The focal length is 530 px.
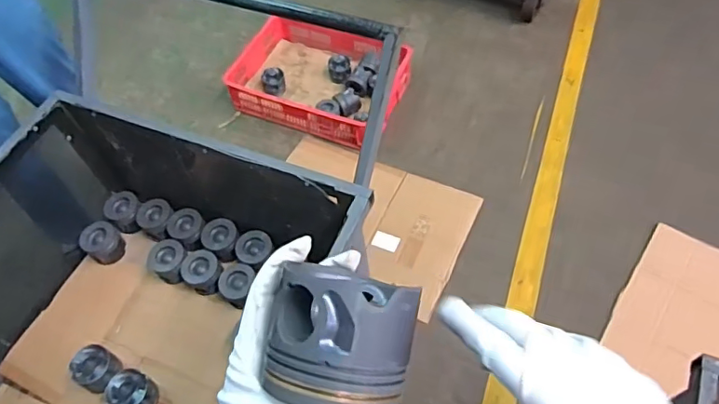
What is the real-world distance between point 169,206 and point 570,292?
1.17 meters

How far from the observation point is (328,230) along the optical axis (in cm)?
109.6

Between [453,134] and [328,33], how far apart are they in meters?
0.66

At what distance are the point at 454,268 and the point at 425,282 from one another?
11.1 centimetres

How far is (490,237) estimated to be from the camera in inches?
64.16

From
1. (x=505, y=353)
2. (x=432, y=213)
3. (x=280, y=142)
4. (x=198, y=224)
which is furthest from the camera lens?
(x=280, y=142)

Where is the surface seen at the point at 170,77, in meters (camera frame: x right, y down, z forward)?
(-0.748, -0.493, 2.116)

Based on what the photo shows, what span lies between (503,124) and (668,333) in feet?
2.73

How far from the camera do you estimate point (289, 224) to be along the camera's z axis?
3.940 ft

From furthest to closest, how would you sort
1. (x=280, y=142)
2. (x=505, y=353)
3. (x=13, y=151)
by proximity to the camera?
(x=280, y=142) > (x=13, y=151) > (x=505, y=353)

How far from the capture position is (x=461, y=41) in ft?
6.96

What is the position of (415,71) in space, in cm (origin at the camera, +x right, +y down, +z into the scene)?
(21.7, -50.4, 205.6)

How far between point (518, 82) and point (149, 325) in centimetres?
149.6

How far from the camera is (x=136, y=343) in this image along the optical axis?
1249 mm

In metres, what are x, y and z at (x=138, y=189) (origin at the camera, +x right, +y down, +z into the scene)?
(-0.568, -0.032, 1.370)

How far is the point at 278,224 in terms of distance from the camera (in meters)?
1.25

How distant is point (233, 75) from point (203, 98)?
0.585ft

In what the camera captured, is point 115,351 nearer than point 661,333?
Yes

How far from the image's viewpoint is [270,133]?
6.454ft

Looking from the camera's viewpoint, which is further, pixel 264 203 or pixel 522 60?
pixel 522 60

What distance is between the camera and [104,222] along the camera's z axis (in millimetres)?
1370

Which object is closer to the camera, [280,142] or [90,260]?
[90,260]

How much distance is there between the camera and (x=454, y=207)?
166.2cm
